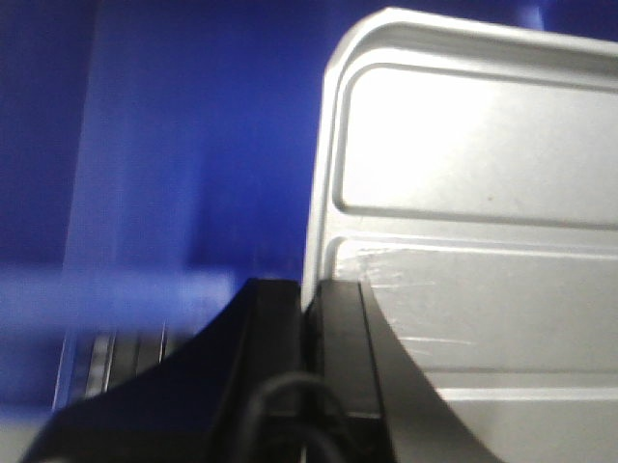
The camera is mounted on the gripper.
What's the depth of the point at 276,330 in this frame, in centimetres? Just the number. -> 9.3
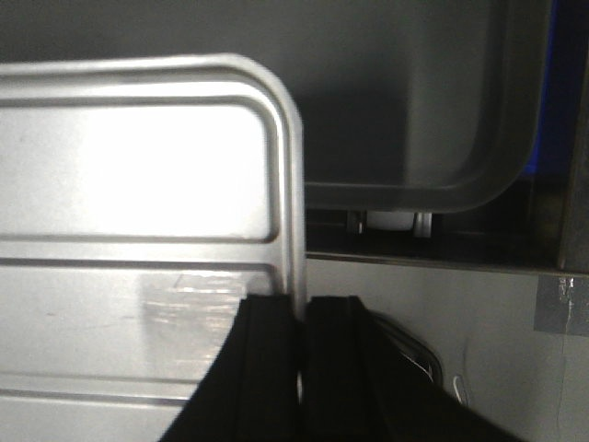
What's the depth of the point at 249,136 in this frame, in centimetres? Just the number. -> 11.9
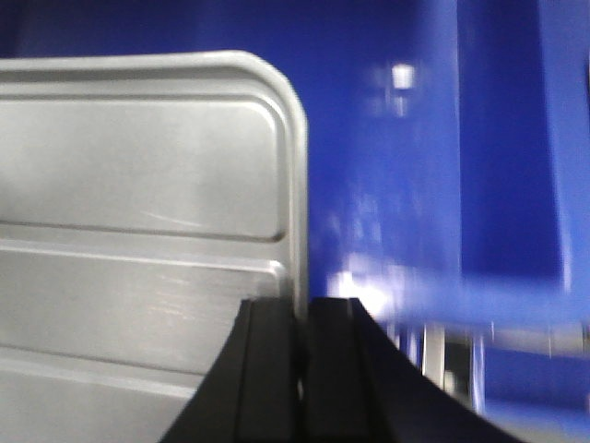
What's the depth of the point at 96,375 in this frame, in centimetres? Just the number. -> 13.8
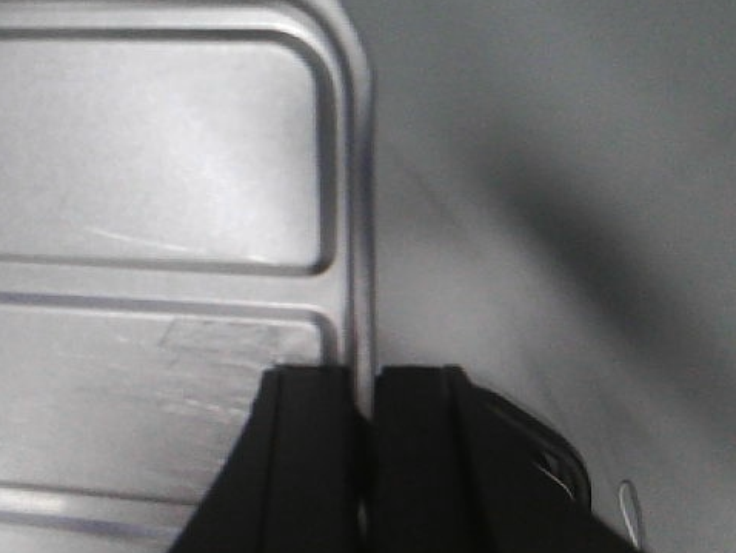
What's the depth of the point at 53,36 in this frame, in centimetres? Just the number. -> 12.5
